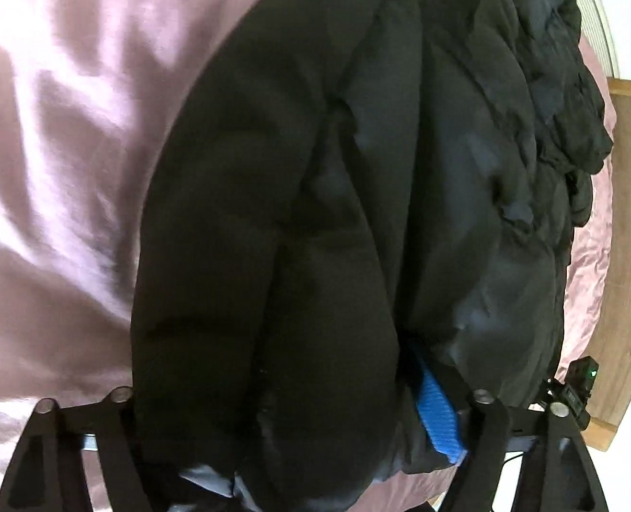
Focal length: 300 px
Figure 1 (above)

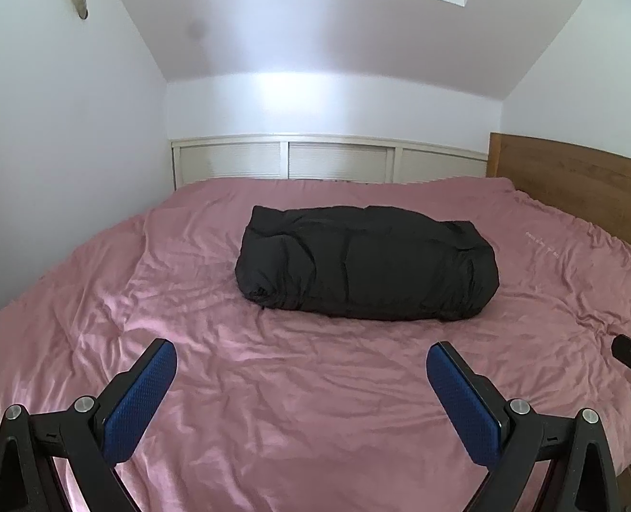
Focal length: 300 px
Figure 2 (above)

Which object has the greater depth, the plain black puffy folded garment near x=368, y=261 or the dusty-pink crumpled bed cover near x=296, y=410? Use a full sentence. Of the plain black puffy folded garment near x=368, y=261 and the dusty-pink crumpled bed cover near x=296, y=410, the more distant from the viewpoint is the plain black puffy folded garment.
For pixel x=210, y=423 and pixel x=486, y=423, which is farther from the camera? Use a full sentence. Comparing pixel x=210, y=423 with pixel x=486, y=423, the object at greater depth is pixel x=210, y=423.
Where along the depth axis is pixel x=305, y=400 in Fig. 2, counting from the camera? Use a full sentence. The distance between the lens and pixel x=305, y=400 in Fig. 2 is 36.9 cm.
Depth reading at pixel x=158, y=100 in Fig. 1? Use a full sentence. The estimated depth of pixel x=158, y=100 in Fig. 1 from the camera is 8.1 cm.
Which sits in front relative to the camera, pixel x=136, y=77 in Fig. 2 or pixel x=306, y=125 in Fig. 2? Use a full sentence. Comparing how far pixel x=136, y=77 in Fig. 2 and pixel x=306, y=125 in Fig. 2 are from the camera, the nearer is pixel x=136, y=77 in Fig. 2.
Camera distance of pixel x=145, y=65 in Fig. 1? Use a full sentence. Relative to the camera, pixel x=145, y=65 in Fig. 1 sits at a depth of 7.5 cm.
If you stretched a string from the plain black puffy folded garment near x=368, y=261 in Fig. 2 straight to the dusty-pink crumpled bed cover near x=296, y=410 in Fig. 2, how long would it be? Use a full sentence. Measured in 3D, the distance from the plain black puffy folded garment near x=368, y=261 in Fig. 2 to the dusty-pink crumpled bed cover near x=296, y=410 in Fig. 2 is 29.5 cm.
